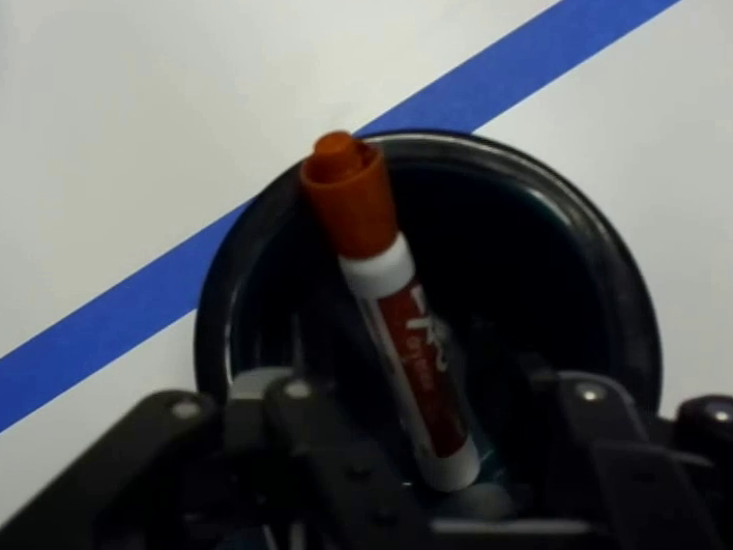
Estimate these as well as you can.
the marker near (x=412, y=350) camera depth: 19 cm
point (x=297, y=171) camera depth: 18 cm
the cup near (x=631, y=310) camera depth: 17 cm
point (x=2, y=259) camera depth: 27 cm
